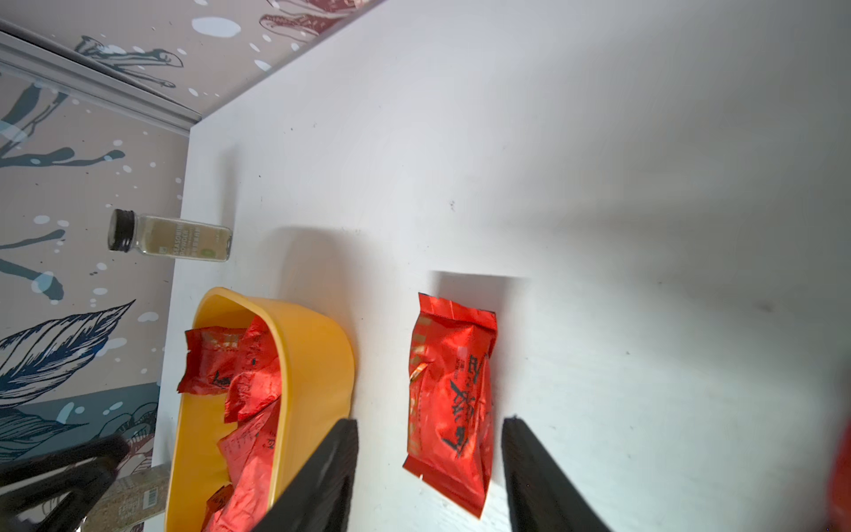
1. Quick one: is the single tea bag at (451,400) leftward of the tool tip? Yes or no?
No
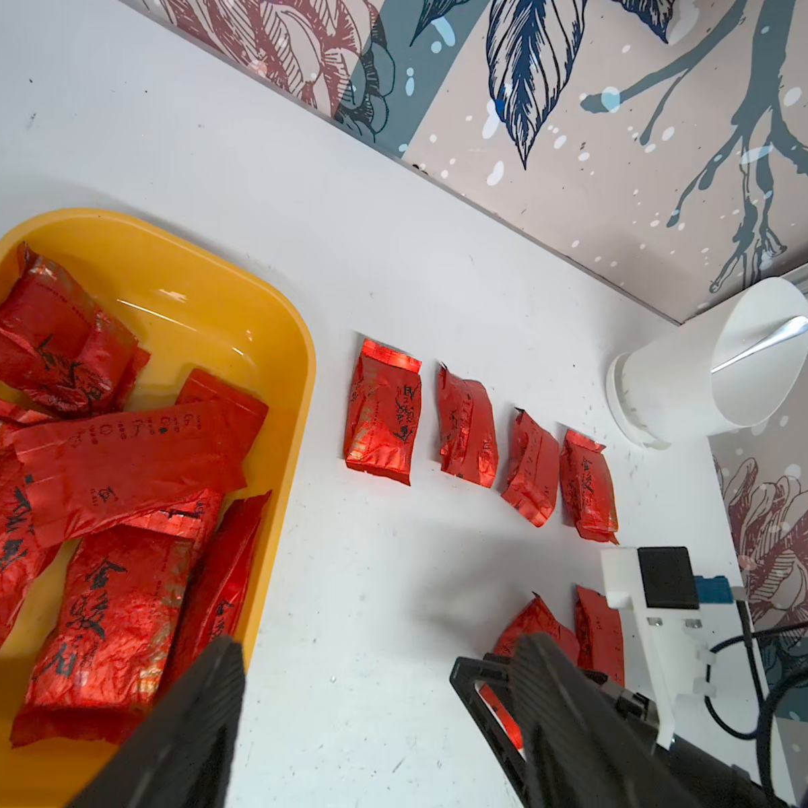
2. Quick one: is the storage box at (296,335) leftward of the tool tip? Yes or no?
Yes
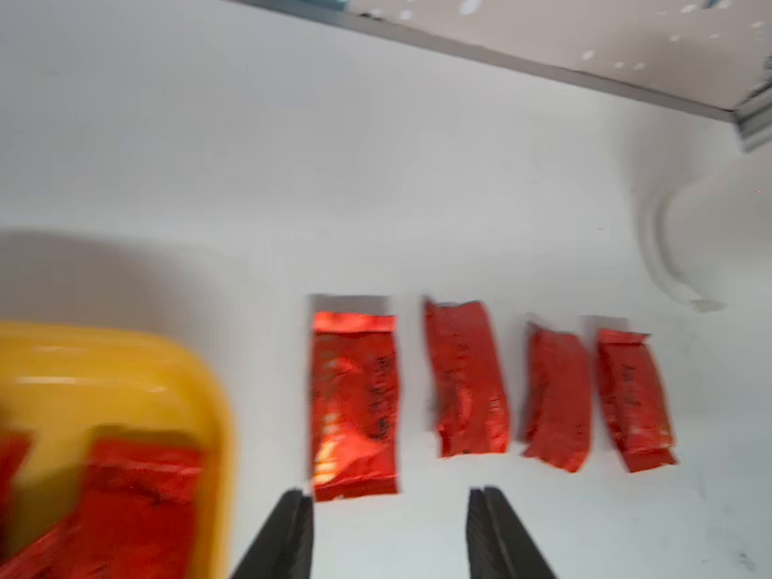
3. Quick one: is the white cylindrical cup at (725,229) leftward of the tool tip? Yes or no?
No
